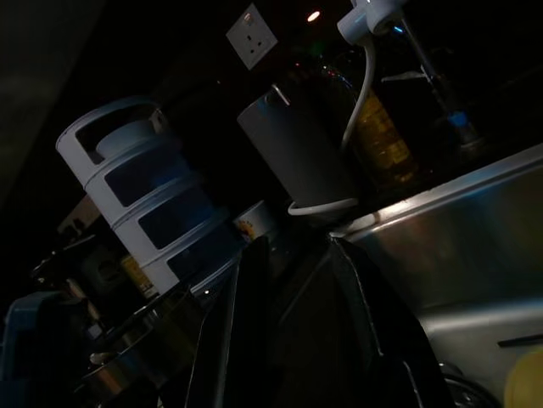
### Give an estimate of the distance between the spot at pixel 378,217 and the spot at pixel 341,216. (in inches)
2.4 in

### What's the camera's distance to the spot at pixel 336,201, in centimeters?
51.0 cm

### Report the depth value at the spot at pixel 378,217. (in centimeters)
50.2 cm

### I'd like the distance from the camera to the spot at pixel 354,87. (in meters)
0.517 m

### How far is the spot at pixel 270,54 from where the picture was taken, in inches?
23.6 in

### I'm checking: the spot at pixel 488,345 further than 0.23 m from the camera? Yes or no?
yes

